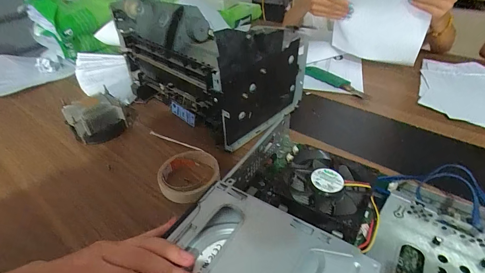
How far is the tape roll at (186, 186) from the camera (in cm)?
39.9
